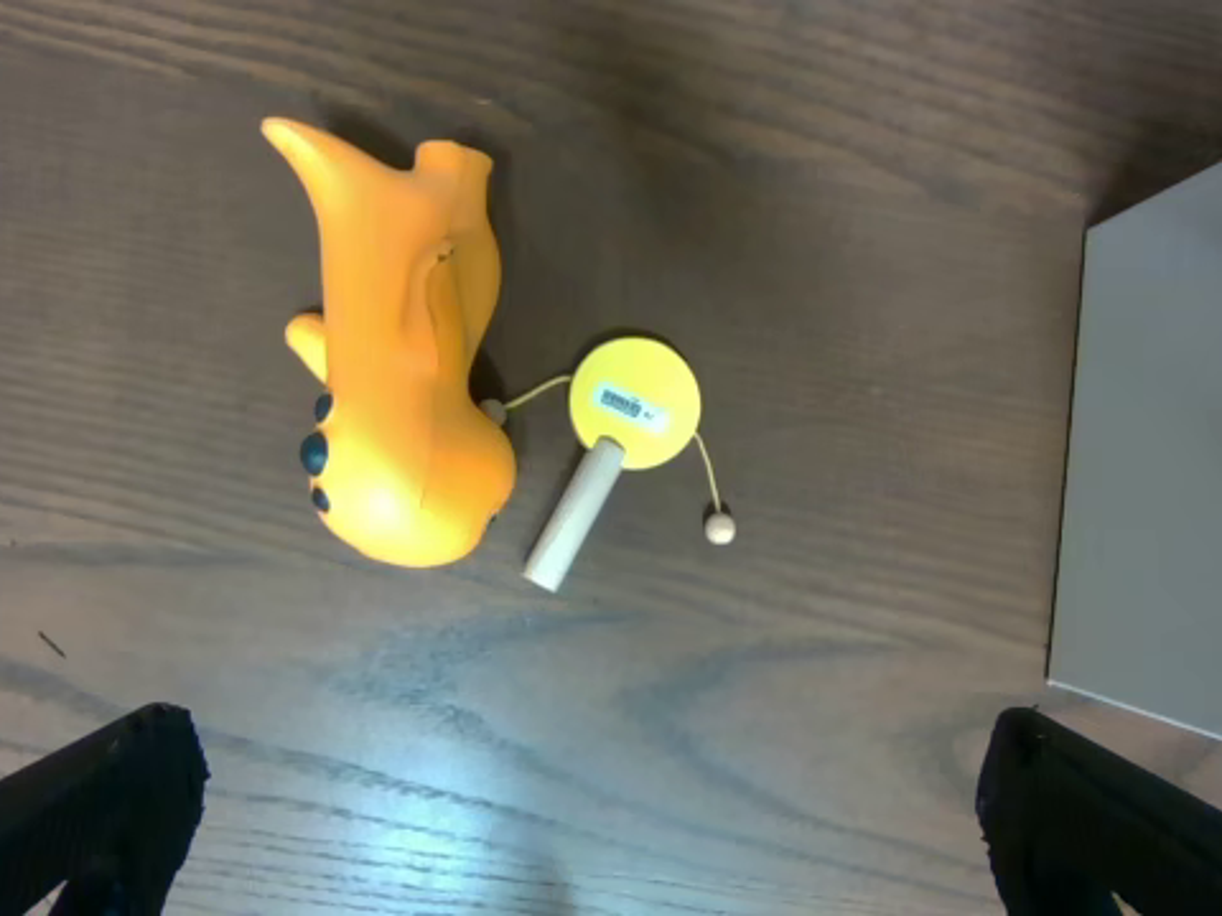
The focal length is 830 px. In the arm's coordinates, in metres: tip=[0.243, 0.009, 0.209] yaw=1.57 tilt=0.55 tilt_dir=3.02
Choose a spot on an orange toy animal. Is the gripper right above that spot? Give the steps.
Orange toy animal: at (406, 454)
Where the gripper would land: (530, 600)
Error right in the picture ≈ -0.041 m
Error up in the picture ≈ 0.049 m
Picture right, in the arm's axes = (cos(yaw), sin(yaw)) = (cos(1.57), sin(1.57)) = (0.001, 1.000)
Picture up, in the arm's axes = (-sin(yaw), cos(yaw)) = (-1.000, 0.001)
Move = error right × picture right + error up × picture up = -0.041 × (0.001, 1.000) + 0.049 × (-1.000, 0.001) = (-0.049, -0.041) m
New position = tip + move = (0.243, 0.009) + (-0.049, -0.041) = (0.194, -0.032) m
Length of the move = √((-0.049)² + (-0.041)²) = 0.064 m
Lined up (within 0.02 m)? 0.064 ≥ 0.02, so no
